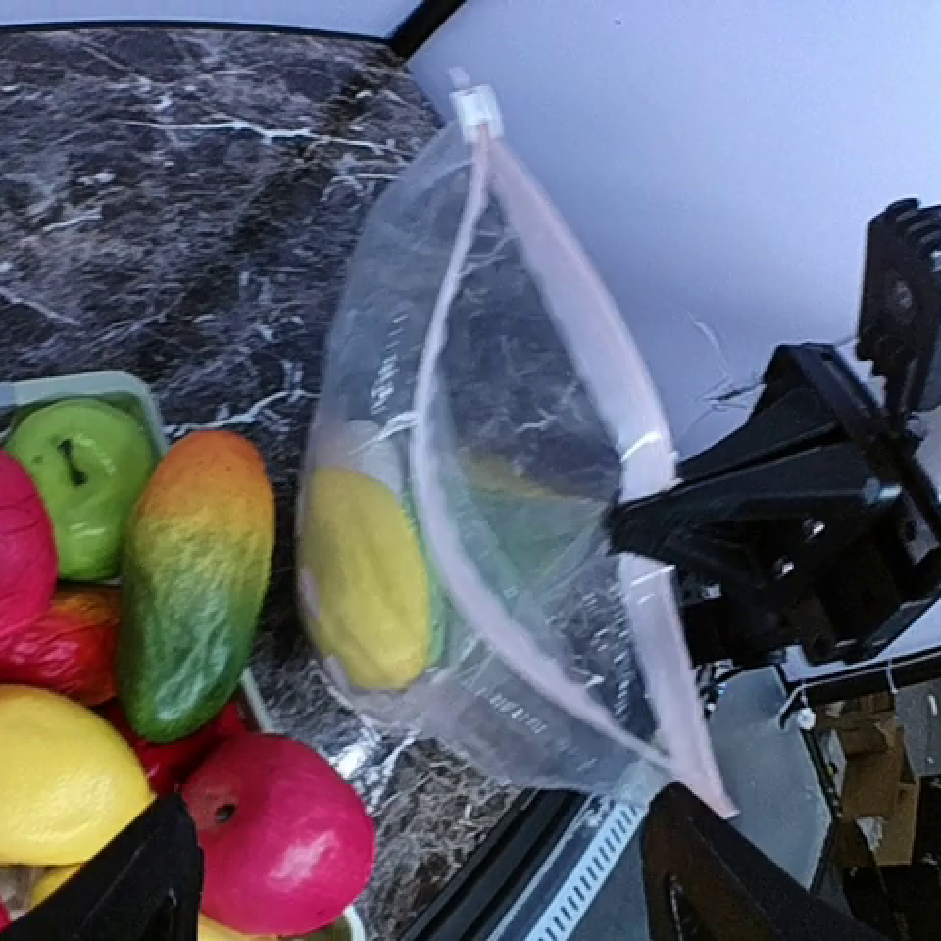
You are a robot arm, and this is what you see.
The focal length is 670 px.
> Are my fingertips within 9 centimetres of the green apple located at (87, 455)?
No.
> Along the line the hand is pointing, how far ahead of the fingertips does the lemon located at (22, 779) lie? No need to be exact.
5 centimetres.
